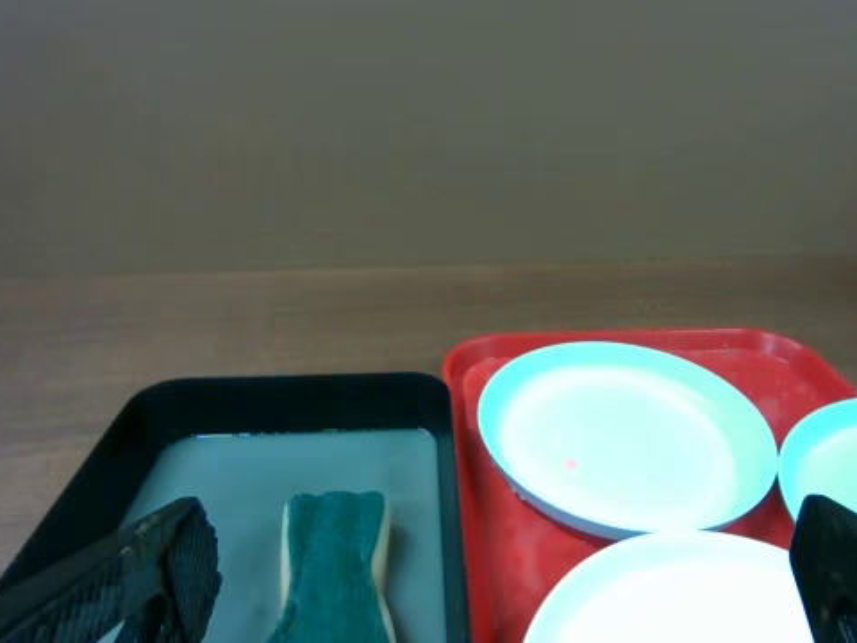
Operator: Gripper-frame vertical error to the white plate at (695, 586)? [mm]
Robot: 167 mm down
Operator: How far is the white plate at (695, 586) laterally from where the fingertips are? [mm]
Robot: 94 mm right
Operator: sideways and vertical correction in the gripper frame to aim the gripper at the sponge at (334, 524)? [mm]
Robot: 80 mm left; 134 mm down
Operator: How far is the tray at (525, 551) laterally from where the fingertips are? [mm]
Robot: 12 mm right
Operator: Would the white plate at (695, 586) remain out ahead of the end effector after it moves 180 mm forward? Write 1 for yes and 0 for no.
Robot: 0
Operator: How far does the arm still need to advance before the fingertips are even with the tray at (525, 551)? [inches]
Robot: 5.8 in
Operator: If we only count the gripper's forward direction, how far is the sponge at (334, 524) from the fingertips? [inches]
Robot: 5.2 in
